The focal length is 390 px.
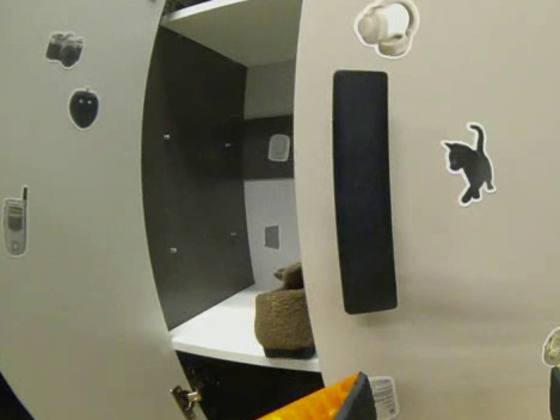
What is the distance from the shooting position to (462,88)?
209 mm

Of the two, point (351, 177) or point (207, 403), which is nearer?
point (351, 177)

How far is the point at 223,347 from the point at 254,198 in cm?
35.7

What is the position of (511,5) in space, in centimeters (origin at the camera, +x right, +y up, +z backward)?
(14.6, 16.9, -19.7)

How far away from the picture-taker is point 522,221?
20.9cm

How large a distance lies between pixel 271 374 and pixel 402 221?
0.57 meters

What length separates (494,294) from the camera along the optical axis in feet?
0.71

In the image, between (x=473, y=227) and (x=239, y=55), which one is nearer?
(x=473, y=227)

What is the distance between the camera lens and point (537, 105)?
199 millimetres

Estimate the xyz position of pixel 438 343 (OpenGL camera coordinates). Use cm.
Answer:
(10.0, -10.5, -22.9)

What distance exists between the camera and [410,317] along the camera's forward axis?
9.02 inches

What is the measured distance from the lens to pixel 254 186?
73.2 centimetres

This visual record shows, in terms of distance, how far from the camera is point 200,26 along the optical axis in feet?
1.62

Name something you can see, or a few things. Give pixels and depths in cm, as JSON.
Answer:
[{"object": "dark handle", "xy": [364, 190], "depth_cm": 18.9}, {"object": "cabinet", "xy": [247, 20], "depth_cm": 48.4}]

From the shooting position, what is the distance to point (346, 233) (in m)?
0.19

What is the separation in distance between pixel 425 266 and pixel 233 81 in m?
0.58

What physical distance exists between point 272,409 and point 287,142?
52.2 centimetres

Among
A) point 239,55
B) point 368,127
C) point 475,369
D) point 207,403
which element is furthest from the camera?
point 239,55
